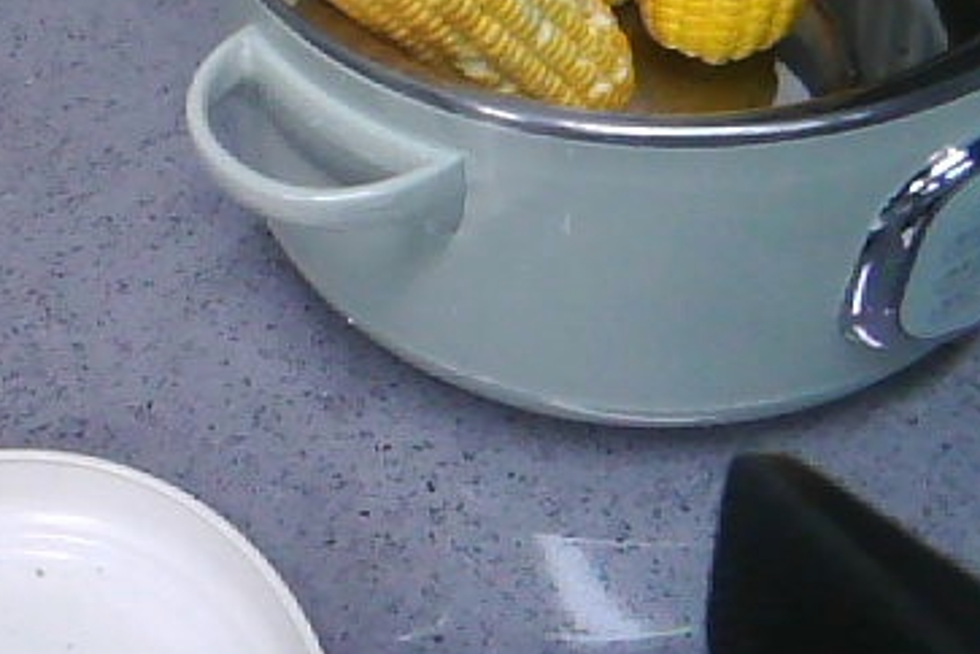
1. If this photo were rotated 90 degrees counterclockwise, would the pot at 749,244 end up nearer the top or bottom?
top
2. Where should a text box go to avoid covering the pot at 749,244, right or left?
left
